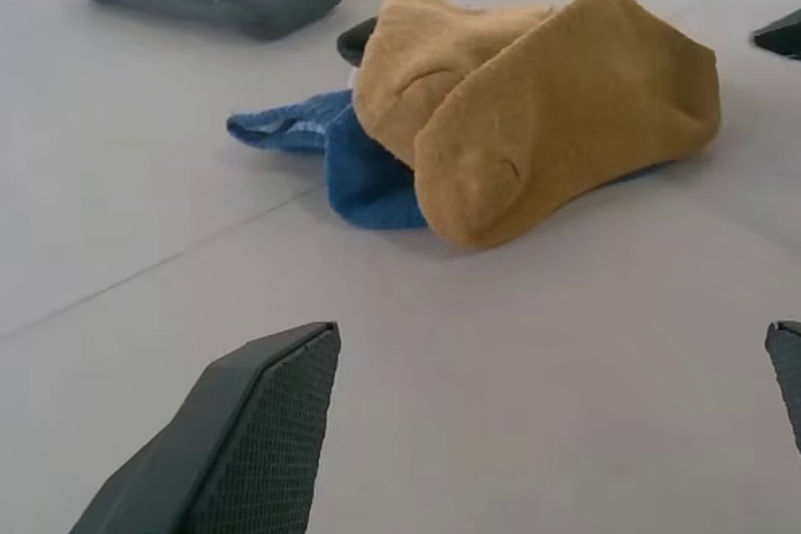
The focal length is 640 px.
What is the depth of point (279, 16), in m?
0.423
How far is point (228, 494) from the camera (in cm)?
6.4
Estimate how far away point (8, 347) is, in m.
0.238
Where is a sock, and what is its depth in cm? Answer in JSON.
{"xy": [601, 94], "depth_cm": 28.2}
